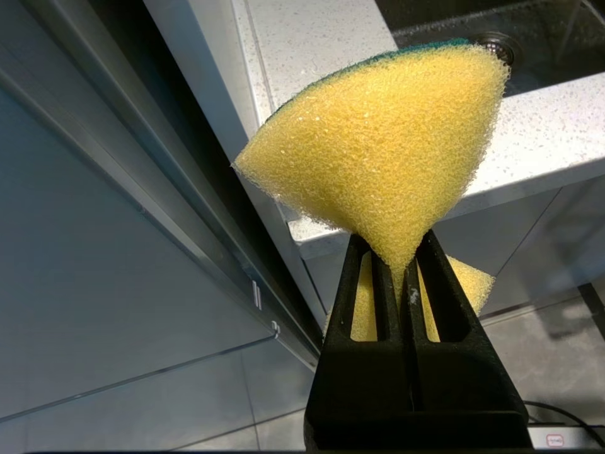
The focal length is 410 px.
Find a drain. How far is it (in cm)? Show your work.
Location: (500, 45)
Endpoints: (481, 32), (520, 59)
Size in the image = √((520 − 481)² + (59 − 32)²) = 47 px
Physical size ≈ 9.4 cm
Distance = focal length × physical size ÷ size in the image = 410 × 9.4 ÷ 47 = 82.0 cm
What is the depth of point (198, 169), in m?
0.240
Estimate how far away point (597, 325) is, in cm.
100.5
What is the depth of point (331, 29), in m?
0.481
